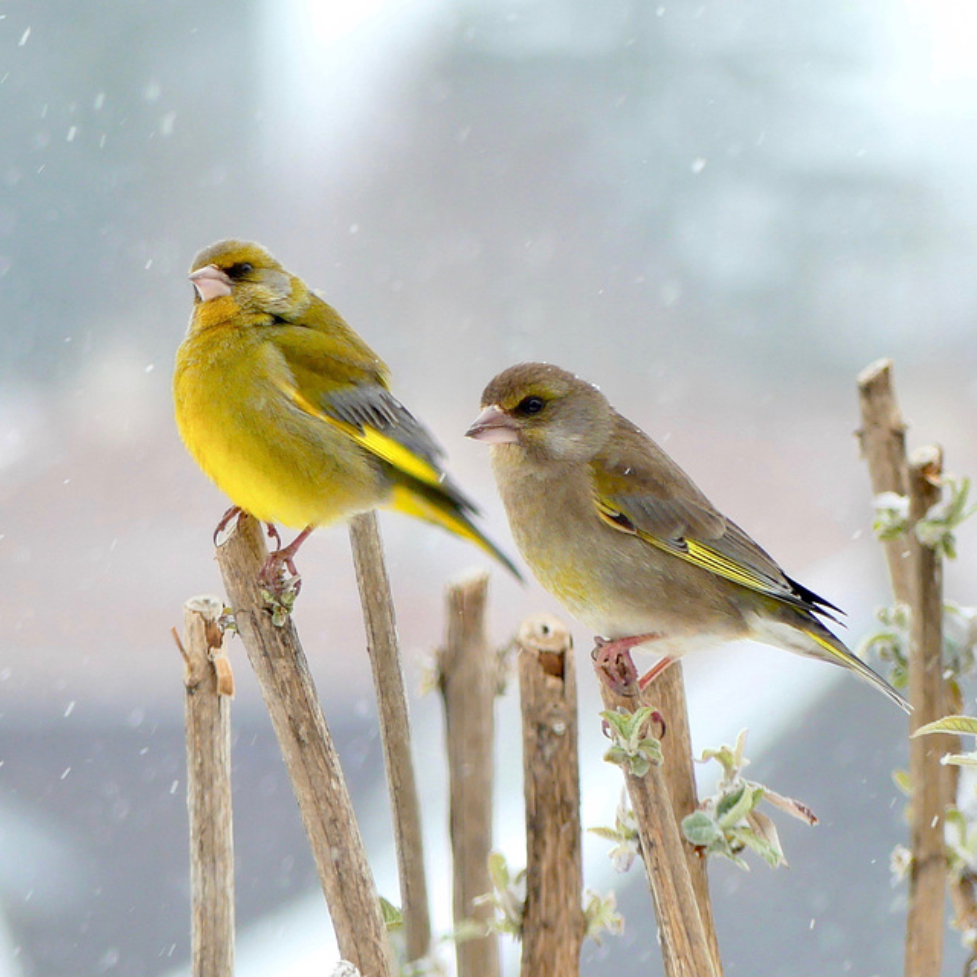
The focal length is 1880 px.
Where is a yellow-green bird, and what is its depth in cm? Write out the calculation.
Position in the image: (635, 532)
Edge pixels: (483, 403), (907, 709)
Size in pixels = sqrt((907 - 483)^2 + (709 - 403)^2) = 523 px
True size ≈ 14.5 cm
Distance = focal length * true size / size in pixels = 1880 * 14.5 / 523 = 52.1 cm
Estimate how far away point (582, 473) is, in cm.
52.5
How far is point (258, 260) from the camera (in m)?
0.464
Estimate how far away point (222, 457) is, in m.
0.462
